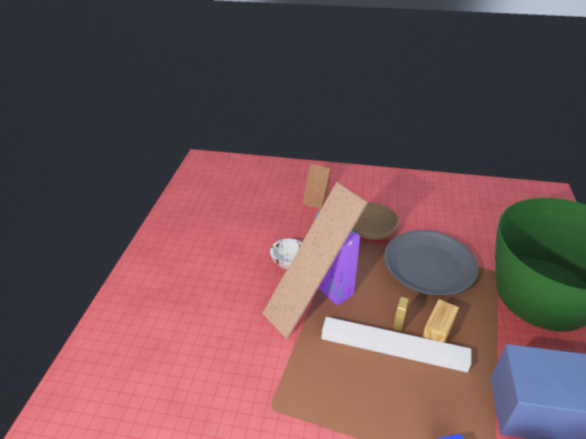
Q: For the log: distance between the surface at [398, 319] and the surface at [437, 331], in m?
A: 0.059
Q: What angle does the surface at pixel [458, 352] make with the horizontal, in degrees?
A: 0
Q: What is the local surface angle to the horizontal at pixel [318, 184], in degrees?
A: 61
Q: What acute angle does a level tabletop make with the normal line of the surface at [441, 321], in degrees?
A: 90
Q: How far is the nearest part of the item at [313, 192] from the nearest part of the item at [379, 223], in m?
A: 0.069
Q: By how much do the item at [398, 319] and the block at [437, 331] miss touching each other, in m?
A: 0.033
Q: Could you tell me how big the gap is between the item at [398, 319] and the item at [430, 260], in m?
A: 0.057
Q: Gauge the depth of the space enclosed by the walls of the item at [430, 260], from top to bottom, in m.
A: 0.015
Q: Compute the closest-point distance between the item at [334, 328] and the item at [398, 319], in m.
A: 0.016
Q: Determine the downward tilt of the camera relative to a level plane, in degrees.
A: 40
